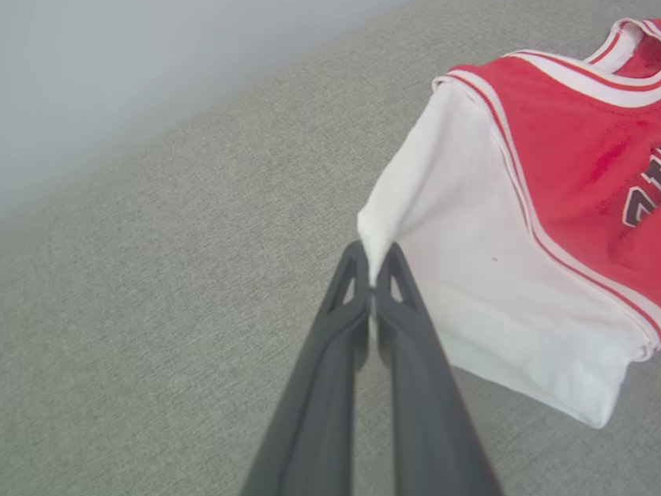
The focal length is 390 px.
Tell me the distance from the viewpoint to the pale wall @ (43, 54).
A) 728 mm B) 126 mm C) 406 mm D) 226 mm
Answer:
C)
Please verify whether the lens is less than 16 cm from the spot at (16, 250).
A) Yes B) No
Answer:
B)
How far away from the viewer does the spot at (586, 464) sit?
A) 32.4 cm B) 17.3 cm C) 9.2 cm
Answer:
B)
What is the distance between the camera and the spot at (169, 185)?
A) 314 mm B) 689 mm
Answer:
A)
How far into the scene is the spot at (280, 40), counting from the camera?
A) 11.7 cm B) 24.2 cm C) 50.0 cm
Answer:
C)
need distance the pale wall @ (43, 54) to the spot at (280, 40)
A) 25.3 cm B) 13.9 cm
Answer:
A)
